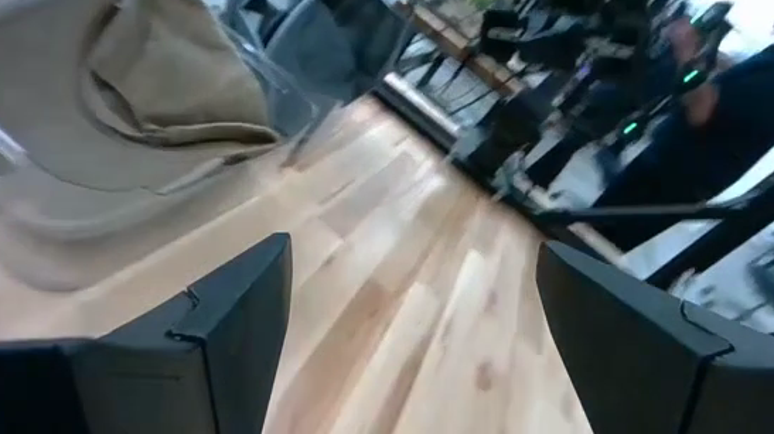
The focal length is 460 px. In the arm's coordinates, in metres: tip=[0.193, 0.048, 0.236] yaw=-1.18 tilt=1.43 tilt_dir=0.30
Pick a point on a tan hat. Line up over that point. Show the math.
Tan hat: at (105, 81)
Where the gripper would land: below the picture
Offset right in the picture ~ -0.178 m
Offset up in the picture ~ 0.257 m
Picture right, in the arm's axes = (cos(yaw), sin(yaw)) = (cos(-1.18), sin(-1.18)) = (0.381, -0.925)
Picture up, in the arm's axes = (-sin(yaw), cos(yaw)) = (0.925, 0.381)
Move = offset right * picture right + offset up * picture up = -0.178 * (0.381, -0.925) + 0.257 * (0.925, 0.381) = (0.170, 0.263) m
Goal = tip + move = (0.193, 0.048) + (0.170, 0.263) = (0.363, 0.311) m
Distance to move = sqrt(0.170**2 + 0.263**2) = 0.313 m
Lined up before moving (within 0.02 m)? 0.313 >= 0.02, so no
